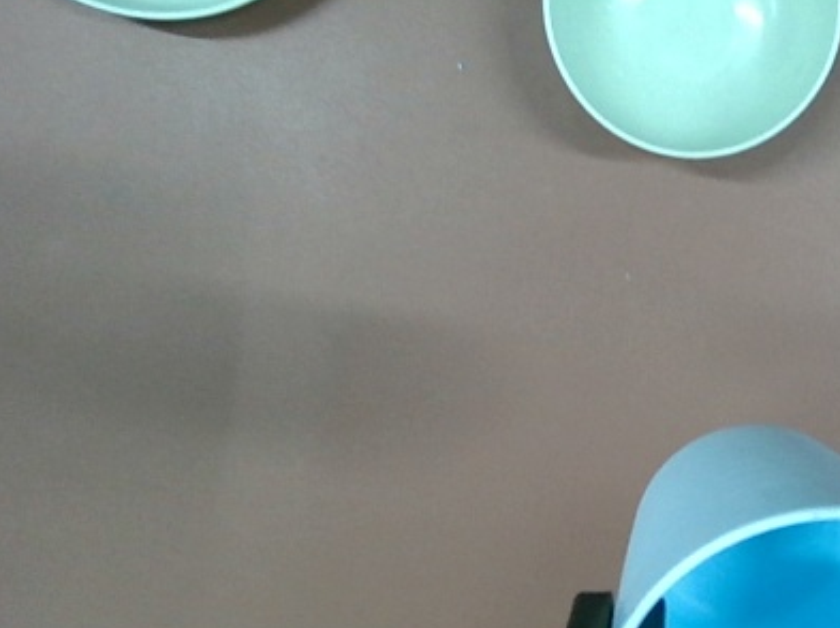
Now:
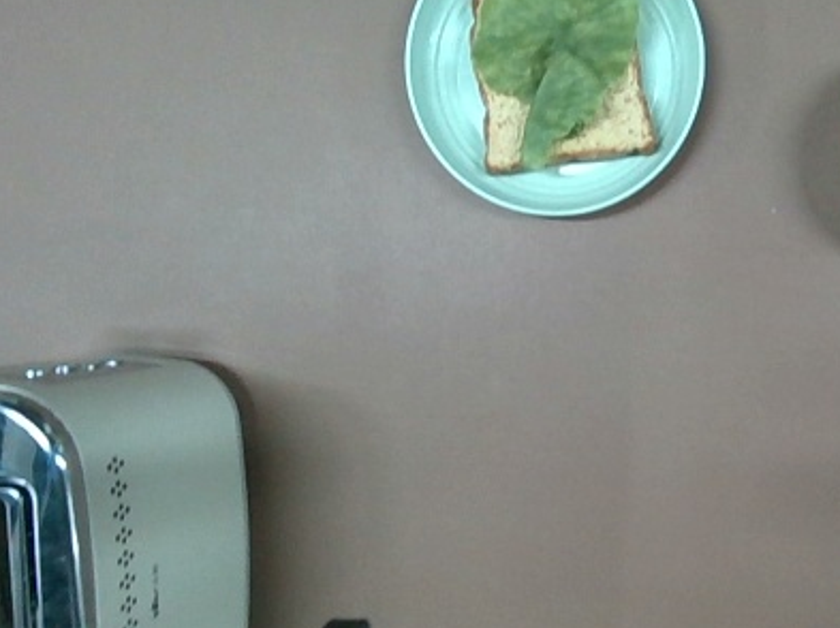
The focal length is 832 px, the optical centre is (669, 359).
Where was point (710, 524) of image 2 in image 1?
[338, 473]
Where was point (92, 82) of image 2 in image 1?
out of view
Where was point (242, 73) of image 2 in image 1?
out of view
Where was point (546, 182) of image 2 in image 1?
out of view
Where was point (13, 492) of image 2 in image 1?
out of view
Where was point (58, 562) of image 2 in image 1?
out of view
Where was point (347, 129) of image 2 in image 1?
out of view
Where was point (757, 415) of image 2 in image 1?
[412, 340]
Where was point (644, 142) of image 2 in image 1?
out of view
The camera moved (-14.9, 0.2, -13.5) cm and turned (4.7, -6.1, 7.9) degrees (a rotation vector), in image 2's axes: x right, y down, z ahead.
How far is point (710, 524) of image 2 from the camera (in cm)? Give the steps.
Same point in image 1: (338, 473)
Lens distortion: small
With the camera's turn undone = (338, 473) rotated by (-4.7, 6.1, -7.9) degrees = (455, 576)
Parallax in x = 455 - 710 = -255 px
Pixels from centre = 455 - 669 = -214 px
Depth = (focal length * move right - pixels from centre * move ahead) / parallax = (832 * (-14.9) - (-214) * (-13.5)) / (-255) = (-12396.8 - 2889) / (-255) = -15285.8 / (-255) = 59.9 cm
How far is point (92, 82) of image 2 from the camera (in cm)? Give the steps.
Same point in image 1: out of view, so can't triangulate
Depth by eye: about 57.6 cm
